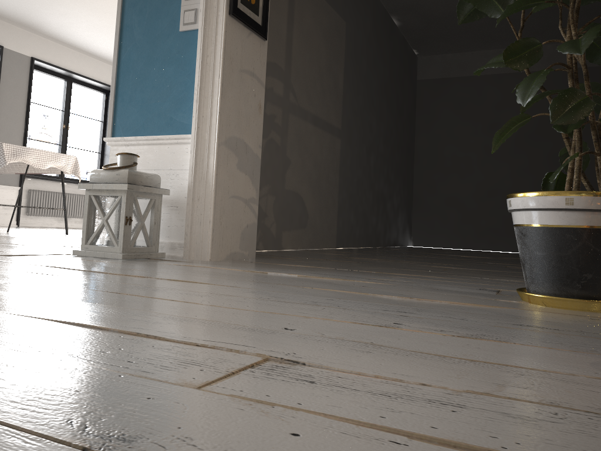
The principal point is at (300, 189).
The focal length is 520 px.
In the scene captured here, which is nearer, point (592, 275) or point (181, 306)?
point (181, 306)

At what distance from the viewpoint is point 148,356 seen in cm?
64

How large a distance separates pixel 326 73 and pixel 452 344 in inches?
165

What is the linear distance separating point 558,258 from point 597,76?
7.00m

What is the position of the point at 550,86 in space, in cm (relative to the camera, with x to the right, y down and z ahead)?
(357, -148, 740)

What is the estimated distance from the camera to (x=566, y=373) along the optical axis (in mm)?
663

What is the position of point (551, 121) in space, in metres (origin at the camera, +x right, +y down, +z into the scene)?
(0.64, -0.18, 1.33)

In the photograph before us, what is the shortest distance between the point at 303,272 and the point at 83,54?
835 centimetres

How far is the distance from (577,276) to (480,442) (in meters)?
1.04

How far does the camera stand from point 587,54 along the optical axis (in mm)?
1656

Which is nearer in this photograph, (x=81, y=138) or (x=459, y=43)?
(x=459, y=43)

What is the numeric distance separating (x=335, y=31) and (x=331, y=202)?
1.64 meters

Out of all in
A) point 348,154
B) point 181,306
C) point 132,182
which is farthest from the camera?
point 348,154

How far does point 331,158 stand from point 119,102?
252 centimetres

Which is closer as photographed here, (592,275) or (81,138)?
(592,275)

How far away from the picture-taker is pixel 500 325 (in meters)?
1.00

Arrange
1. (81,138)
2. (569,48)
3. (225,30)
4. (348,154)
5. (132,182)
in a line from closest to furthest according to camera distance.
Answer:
(569,48)
(132,182)
(225,30)
(348,154)
(81,138)

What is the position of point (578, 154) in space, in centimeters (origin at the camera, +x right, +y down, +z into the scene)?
(76, -10, 141)

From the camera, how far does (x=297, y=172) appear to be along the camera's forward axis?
4251 mm

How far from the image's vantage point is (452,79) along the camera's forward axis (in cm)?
798

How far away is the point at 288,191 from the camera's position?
4.11 m

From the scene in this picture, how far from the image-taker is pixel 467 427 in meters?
0.45

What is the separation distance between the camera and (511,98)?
7601 millimetres
